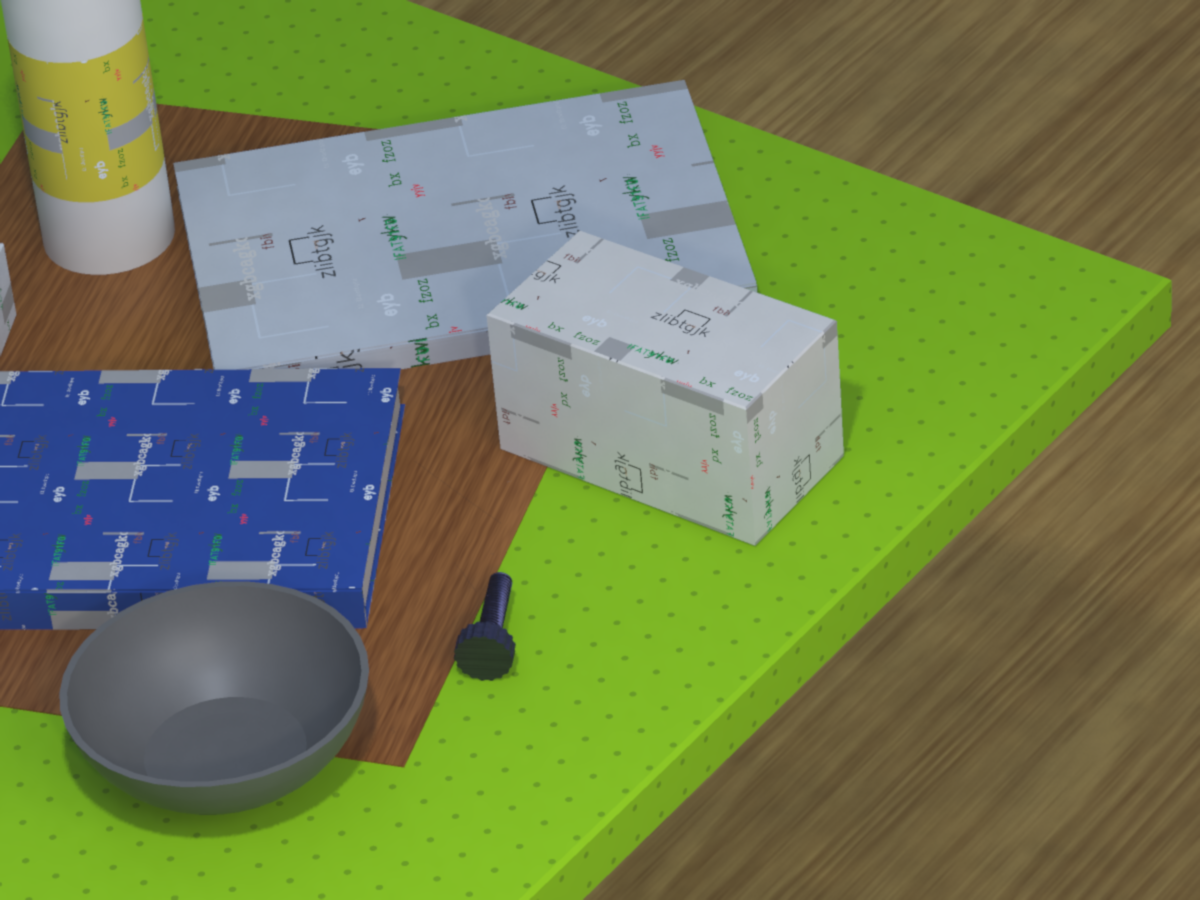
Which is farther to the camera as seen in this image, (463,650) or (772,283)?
(772,283)

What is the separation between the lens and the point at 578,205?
2.22 metres

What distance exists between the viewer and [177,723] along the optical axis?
1.98 meters

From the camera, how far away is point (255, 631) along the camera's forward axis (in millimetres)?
1992

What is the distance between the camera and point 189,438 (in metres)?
2.10

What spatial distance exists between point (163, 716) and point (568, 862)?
18.5 centimetres

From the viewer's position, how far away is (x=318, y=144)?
227.3 centimetres

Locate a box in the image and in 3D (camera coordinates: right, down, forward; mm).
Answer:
(667, 386), at (28, -26, 2023)

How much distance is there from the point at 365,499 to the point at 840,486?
0.653 ft

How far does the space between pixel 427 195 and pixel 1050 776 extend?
0.91 meters

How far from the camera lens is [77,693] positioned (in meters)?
1.95

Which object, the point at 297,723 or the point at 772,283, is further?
the point at 772,283

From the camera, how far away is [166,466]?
2.08 meters

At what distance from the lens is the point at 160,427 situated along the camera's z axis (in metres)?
2.10

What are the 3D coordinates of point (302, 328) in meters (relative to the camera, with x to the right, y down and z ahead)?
(-0.130, -0.053, 2.164)

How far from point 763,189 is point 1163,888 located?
82.3 centimetres

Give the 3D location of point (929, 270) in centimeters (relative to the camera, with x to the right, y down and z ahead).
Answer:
(14.6, -7.9, 219.0)

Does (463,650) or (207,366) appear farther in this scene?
(207,366)

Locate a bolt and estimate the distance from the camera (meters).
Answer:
(488, 635), 1.982 meters
